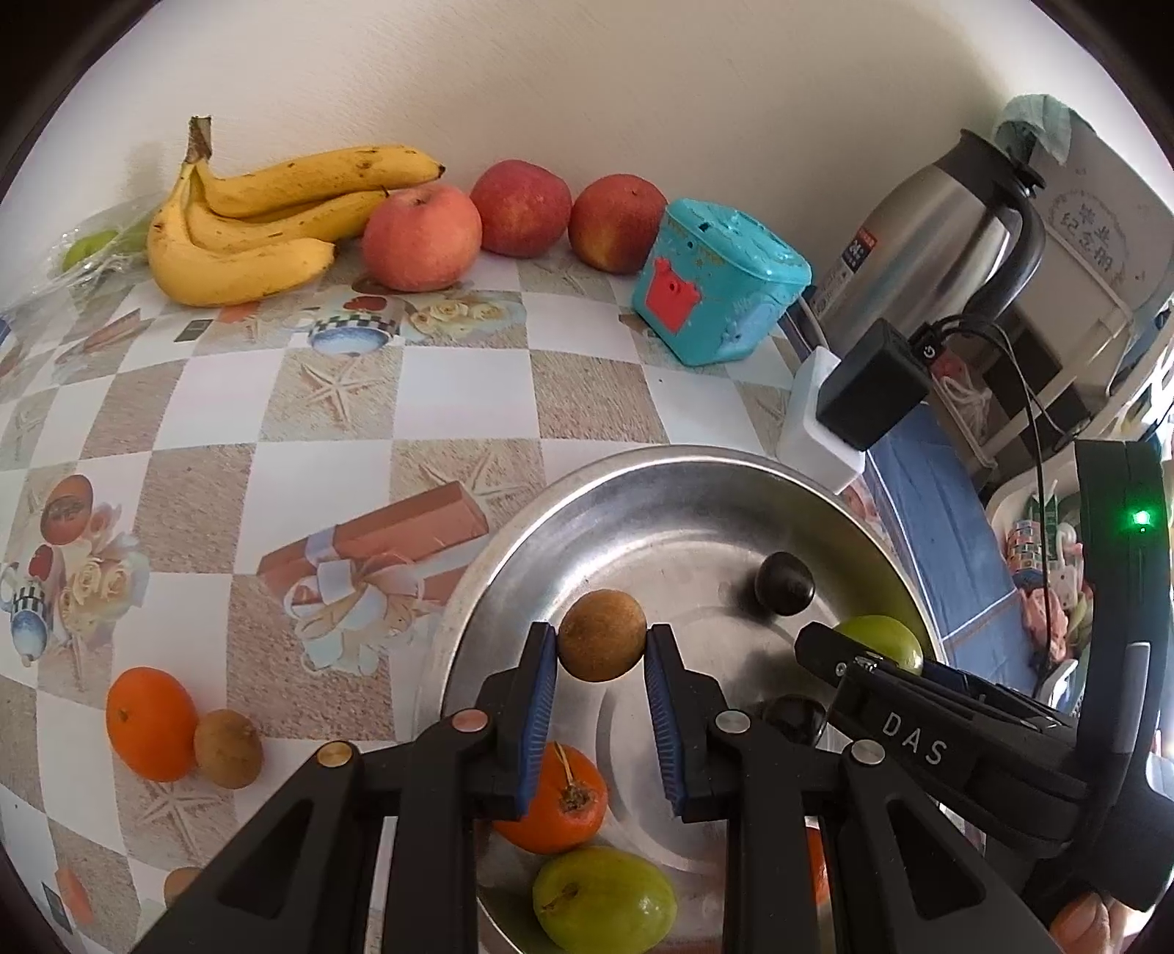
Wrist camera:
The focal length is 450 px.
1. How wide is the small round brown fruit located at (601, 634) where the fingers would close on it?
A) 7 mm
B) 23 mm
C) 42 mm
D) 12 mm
B
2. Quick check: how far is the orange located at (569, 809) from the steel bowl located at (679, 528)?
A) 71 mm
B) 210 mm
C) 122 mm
C
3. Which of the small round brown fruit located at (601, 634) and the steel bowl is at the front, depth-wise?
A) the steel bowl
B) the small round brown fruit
B
